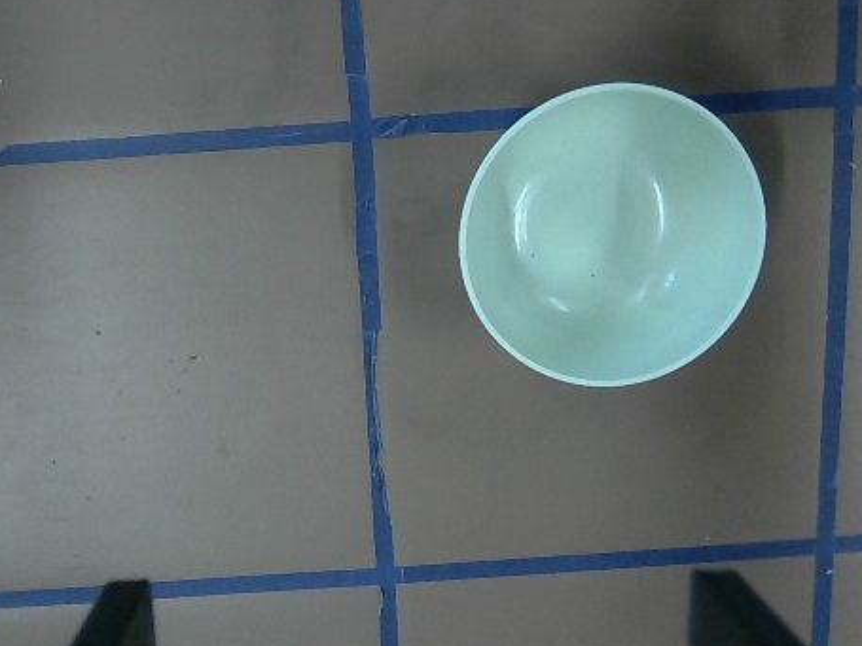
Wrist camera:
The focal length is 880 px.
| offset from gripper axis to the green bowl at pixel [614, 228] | 4.7 inches to the right; 2.0 inches up |
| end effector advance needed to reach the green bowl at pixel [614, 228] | 11.5 inches |
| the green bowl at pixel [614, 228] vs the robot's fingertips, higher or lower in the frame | higher |
